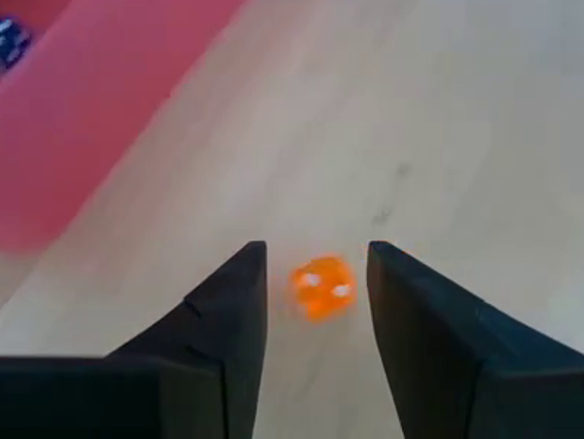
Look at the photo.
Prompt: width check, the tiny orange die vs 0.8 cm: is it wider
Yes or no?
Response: Yes

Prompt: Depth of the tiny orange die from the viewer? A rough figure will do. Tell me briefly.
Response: 13 cm.

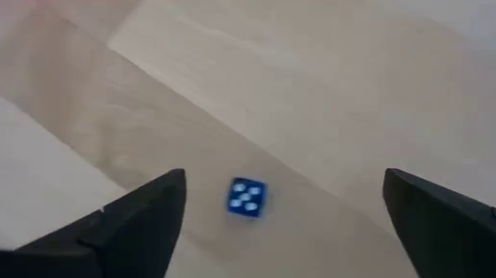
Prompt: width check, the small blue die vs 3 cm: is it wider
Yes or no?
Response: No

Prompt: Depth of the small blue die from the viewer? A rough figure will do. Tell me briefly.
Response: 13 cm.

